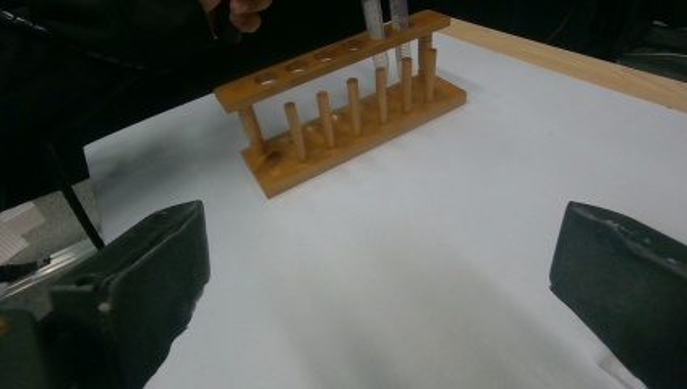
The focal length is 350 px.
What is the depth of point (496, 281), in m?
0.237
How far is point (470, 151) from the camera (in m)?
0.332
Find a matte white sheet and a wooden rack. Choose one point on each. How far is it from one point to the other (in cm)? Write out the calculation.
Matte white sheet: at (378, 287), depth ≈ 24.5 cm
Wooden rack: at (287, 158), depth ≈ 33.6 cm
Difference across the image ≈ 12.6 cm
Depth difference = 33.6 − 24.5 = 9.1 cm
Total distance = √(difference across the image² + depth difference²) = √(12.6² + 9.1²) = 15.5 cm
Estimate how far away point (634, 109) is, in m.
0.343
